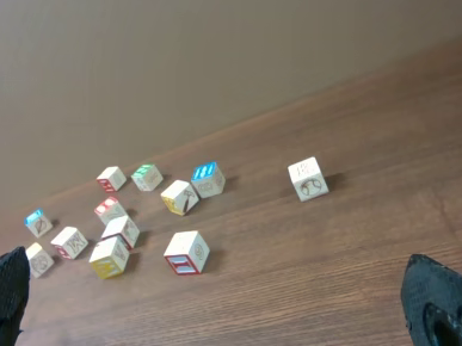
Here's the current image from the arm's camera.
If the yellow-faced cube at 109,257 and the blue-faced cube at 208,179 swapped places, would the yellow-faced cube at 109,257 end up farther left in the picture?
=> no
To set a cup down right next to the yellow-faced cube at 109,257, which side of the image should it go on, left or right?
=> left
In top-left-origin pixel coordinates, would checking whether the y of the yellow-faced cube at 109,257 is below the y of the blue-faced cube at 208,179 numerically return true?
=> no
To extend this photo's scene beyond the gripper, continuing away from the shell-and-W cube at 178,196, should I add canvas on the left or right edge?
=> right
